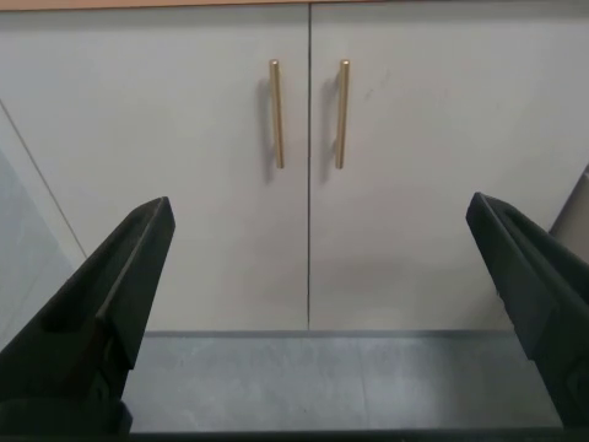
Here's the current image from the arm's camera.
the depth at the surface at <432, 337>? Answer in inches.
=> 37.4 inches.
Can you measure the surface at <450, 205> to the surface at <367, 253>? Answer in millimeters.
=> 159 millimeters.
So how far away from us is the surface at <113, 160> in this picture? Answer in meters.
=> 0.553 meters.
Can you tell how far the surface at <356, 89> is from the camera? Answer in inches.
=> 19.1 inches.
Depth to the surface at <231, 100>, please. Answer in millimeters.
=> 494 millimeters.
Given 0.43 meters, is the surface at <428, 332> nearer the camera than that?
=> No.
